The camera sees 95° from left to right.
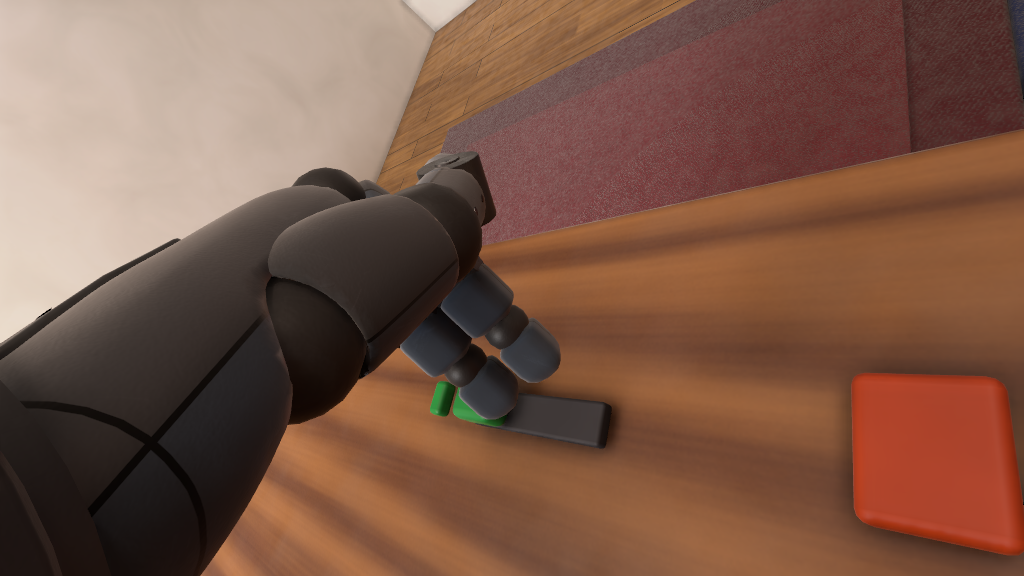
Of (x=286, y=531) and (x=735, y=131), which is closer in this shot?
(x=286, y=531)

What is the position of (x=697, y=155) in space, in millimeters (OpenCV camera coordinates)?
(485, -346, 1237)

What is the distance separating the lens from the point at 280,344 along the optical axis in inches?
2.55

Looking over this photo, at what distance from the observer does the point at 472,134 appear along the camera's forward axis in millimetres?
2204

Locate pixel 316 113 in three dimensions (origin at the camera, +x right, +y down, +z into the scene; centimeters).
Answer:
(-109.7, -97.9, 265.5)

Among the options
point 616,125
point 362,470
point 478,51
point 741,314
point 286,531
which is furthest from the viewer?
point 478,51

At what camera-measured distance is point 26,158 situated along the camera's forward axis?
1827 mm

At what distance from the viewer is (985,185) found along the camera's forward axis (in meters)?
0.156

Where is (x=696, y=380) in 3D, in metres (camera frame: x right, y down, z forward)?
(0.076, 0.038, 0.196)

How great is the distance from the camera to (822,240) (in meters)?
0.185

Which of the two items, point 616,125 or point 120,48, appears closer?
point 616,125

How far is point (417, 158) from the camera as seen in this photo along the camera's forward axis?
2607mm

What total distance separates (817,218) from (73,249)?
254.9 centimetres

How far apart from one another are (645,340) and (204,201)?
8.396ft

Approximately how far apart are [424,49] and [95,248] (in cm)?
224.1

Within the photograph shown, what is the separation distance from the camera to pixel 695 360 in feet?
0.656

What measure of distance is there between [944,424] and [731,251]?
9.8 cm

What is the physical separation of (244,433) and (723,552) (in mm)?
170

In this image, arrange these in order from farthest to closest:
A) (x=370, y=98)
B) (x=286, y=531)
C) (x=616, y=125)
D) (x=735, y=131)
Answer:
(x=370, y=98) → (x=616, y=125) → (x=735, y=131) → (x=286, y=531)

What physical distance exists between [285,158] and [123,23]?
815 mm

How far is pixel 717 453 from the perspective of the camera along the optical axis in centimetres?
17.9

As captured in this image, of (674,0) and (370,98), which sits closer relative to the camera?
(674,0)

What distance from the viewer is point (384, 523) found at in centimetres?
29.4
